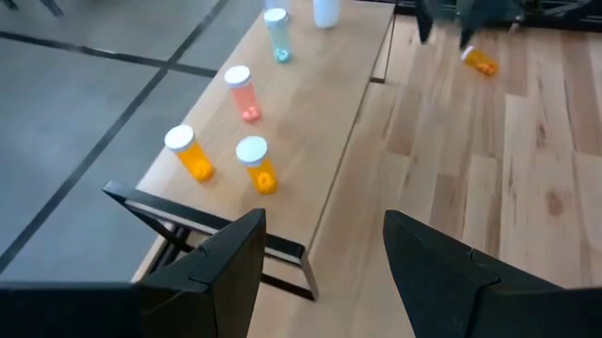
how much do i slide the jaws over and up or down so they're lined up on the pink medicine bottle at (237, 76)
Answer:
77 mm to the left / 41 mm up
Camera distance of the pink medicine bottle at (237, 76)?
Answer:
about 305 mm
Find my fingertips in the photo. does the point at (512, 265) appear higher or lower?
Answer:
lower
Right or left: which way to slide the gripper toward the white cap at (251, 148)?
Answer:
left
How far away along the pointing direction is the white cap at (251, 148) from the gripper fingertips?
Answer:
about 148 mm
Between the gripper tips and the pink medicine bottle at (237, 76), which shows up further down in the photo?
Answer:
the gripper tips
